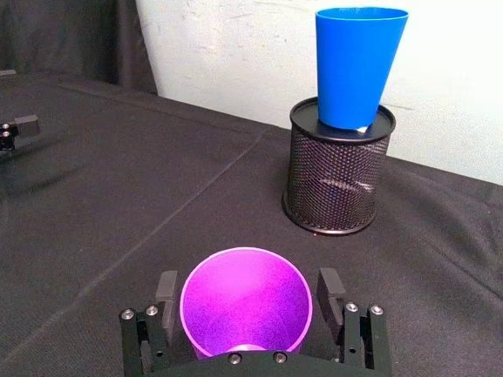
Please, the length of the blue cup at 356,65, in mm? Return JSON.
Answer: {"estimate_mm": 95}
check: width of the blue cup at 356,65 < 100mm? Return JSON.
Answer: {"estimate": true}
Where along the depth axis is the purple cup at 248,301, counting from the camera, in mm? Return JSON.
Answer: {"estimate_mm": 176}
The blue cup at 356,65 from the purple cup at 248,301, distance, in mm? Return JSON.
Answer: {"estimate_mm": 170}
